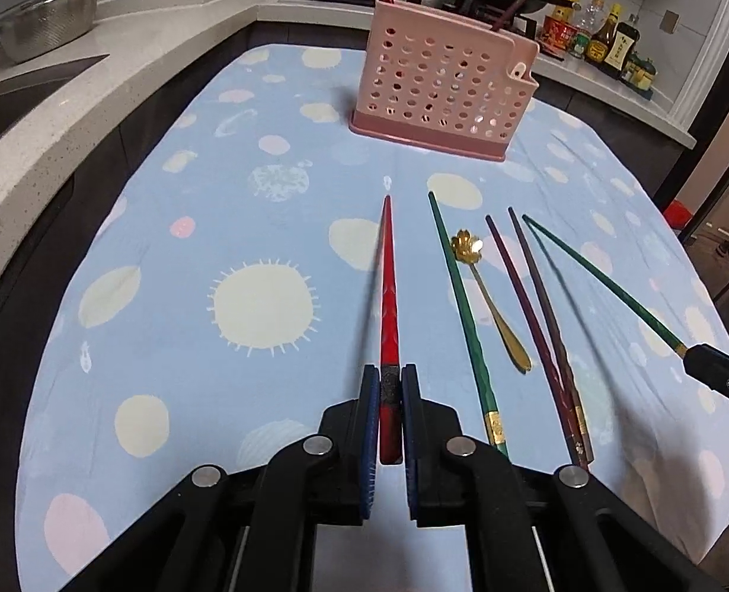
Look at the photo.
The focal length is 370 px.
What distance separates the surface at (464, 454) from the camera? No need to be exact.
Looks like 0.07 metres.
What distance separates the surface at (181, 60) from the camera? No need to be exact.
Looks like 0.37 metres.
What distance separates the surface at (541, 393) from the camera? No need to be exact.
Looks like 0.21 metres.
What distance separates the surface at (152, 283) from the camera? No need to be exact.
Looks like 0.21 metres.
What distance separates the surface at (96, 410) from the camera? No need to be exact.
Looks like 0.15 metres.
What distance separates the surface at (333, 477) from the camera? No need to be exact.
Looks like 0.07 metres.
